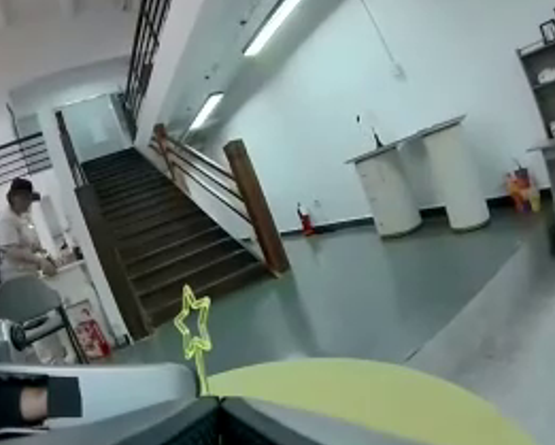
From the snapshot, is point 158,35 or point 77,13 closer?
point 158,35

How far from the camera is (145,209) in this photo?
12.820ft

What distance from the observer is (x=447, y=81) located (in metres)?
2.291

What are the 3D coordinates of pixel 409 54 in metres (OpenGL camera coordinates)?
(1.100, 1.366, -2.448)

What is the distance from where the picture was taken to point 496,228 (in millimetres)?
1923

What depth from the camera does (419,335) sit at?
3.898 feet

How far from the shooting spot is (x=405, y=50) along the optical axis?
2.463m

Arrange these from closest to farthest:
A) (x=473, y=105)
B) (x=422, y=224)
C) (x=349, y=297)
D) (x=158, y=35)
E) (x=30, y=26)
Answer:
(x=349, y=297), (x=473, y=105), (x=422, y=224), (x=158, y=35), (x=30, y=26)

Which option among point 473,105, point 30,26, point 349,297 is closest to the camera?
point 349,297

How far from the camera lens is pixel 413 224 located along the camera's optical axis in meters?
2.687

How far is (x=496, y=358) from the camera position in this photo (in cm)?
121.9

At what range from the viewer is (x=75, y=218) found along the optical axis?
7.185 ft

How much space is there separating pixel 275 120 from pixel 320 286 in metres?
2.653

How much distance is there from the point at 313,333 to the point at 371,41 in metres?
2.513

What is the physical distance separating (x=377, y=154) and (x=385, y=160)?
0.294ft

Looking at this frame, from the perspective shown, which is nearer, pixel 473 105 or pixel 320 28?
pixel 473 105

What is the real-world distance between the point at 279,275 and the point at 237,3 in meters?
2.606

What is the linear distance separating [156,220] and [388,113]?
2.784 meters

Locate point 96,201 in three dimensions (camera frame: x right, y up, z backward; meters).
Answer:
(-1.386, 0.179, -2.232)

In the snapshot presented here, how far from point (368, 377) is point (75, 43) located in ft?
25.778

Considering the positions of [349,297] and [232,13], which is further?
[232,13]

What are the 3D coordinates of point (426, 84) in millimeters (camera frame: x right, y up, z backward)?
(1215, 1109, -2443)

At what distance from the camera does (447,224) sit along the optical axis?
8.023 ft
